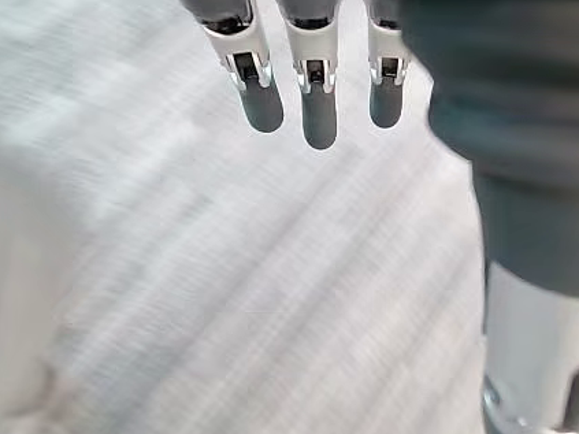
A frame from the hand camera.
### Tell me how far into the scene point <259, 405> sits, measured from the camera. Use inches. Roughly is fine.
About 23 in.

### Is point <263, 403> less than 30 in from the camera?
Yes.

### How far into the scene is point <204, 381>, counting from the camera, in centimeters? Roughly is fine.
About 56 cm.

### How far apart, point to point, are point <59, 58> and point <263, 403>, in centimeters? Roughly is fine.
About 50 cm.

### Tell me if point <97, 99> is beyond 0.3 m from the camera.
Yes.

